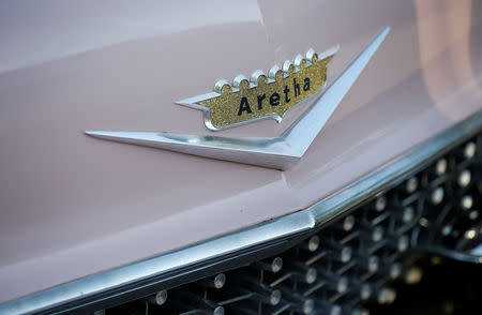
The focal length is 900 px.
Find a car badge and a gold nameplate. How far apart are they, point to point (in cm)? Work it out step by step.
Car badge: pixel (251, 91), depth ≈ 152.0 cm
Gold nameplate: pixel (262, 92), depth ≈ 153.3 cm
Gap in the image plane ≈ 2.0 cm
Depth gap = 153.3 - 152.0 = 1.3 cm
Distance = sqrt(gap in the image plane^2 + depth gap^2) = sqrt(2.0^2 + 1.3^2) = 2.4 cm
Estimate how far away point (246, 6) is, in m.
1.515
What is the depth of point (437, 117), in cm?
190.3
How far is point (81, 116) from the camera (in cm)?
138.8
